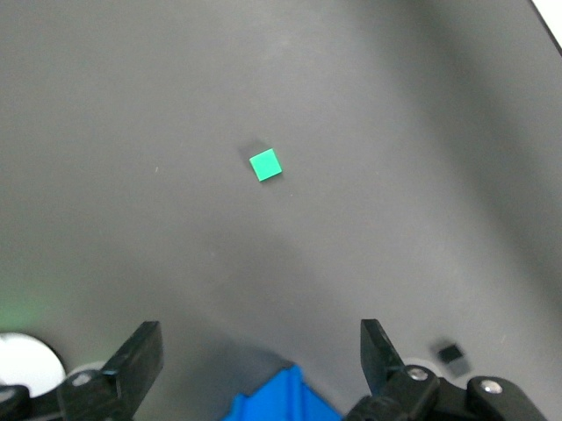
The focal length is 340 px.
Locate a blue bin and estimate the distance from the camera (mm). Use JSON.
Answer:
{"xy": [281, 399], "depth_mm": 535}

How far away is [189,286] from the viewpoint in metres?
0.57

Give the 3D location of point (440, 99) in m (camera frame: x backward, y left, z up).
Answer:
(-0.496, -0.230, 0.168)

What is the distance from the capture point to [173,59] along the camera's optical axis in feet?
1.60

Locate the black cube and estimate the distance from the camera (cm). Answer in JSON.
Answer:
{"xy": [450, 353], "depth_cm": 59.2}

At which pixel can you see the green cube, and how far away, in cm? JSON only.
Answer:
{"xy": [265, 163], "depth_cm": 49.2}

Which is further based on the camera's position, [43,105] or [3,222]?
[3,222]

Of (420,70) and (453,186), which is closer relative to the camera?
(420,70)

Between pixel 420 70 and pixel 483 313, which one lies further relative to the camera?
pixel 483 313

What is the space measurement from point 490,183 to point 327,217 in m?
0.26

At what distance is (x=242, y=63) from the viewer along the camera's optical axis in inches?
19.24

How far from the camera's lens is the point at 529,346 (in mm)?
591

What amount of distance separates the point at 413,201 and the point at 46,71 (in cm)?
58.4

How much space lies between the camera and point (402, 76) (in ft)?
1.60

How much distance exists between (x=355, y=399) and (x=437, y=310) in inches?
8.85

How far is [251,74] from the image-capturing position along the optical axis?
49.2cm

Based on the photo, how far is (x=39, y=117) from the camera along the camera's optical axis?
0.51 meters

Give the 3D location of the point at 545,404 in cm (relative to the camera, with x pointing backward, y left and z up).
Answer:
(-61.9, -47.8, -34.8)

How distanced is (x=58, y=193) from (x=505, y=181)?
2.310 feet

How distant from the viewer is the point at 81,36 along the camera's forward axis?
48.3 centimetres
